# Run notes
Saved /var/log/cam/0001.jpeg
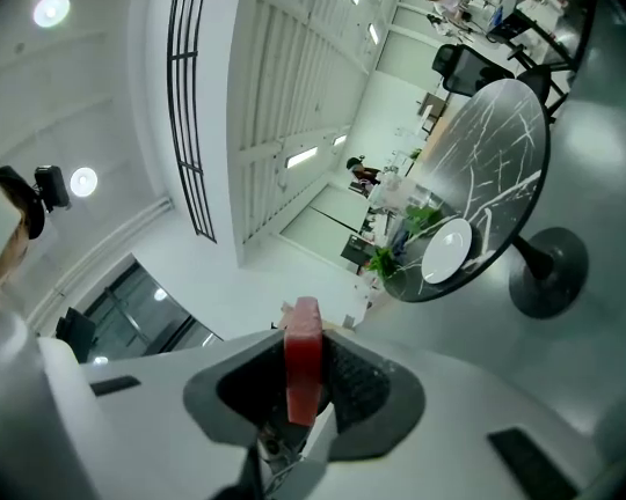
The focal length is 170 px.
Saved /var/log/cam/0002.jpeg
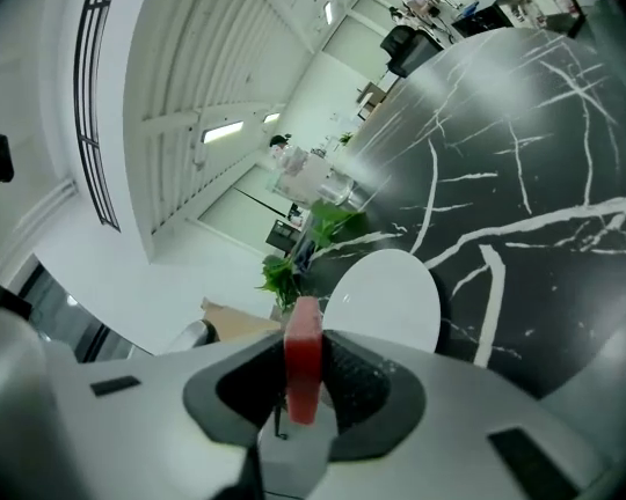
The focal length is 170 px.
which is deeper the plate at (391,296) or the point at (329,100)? the point at (329,100)
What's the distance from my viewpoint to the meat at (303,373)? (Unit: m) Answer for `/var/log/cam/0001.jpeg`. around 0.08 meters
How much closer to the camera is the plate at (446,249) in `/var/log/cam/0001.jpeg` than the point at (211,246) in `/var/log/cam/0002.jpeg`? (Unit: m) 2.57 meters
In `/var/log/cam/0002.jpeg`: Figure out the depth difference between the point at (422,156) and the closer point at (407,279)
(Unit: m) around 0.06 meters
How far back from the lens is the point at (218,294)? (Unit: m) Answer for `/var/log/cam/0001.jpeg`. around 2.77 meters
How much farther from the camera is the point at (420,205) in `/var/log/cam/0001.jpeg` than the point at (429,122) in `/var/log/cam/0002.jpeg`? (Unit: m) 0.35 meters
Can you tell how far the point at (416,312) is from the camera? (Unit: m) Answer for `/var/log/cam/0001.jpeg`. around 1.44 meters
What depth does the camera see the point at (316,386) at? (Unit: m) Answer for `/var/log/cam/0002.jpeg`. around 0.08 meters
